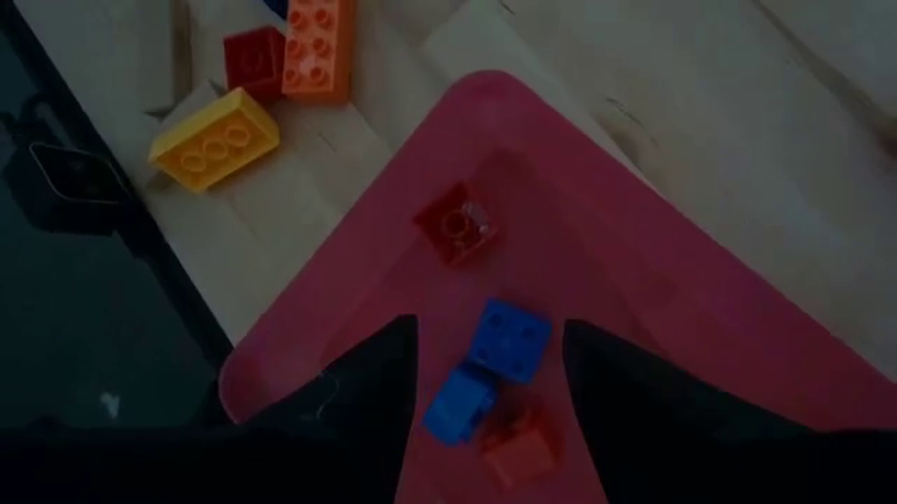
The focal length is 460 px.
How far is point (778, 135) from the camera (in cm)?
21.0
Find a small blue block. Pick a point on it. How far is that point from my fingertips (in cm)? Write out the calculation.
Where the fingertips would meet: pixel (496, 331), depth: about 10.9 cm
Small blue block: pixel (512, 336), depth: about 21.4 cm
Ahead = object depth - fingertip depth = 21.4 - 10.9 = 10.5 cm
Right of the fingertips: about 1.8 cm
Down from the fingertips: about 2.1 cm
Total distance = sqrt(ahead^2 + right^2 + down^2) = sqrt(10.5^2 + 1.8^2 + 2.1^2) = 10.9 cm
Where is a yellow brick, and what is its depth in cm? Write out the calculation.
Position in the image: (229, 133)
Edge pixels: (166, 171), (265, 112)
Size in the image = sqrt((265 - 166)^2 + (171 - 112)^2) = 115 px
Real size: about 6.6 cm
Distance = focal length * real size / size in the image = 460 * 6.6 / 115 = 26.4 cm
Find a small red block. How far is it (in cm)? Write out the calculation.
Position in the image: (254, 48)
Edge pixels: (254, 30), (254, 97)
Size in the image = 97 - 30 = 67 px
Real size: about 3.8 cm
Distance = focal length * real size / size in the image = 460 * 3.8 / 67 = 26.1 cm
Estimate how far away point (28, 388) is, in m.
0.313
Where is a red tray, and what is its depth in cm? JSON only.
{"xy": [599, 258], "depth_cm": 22.8}
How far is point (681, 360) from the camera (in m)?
0.217
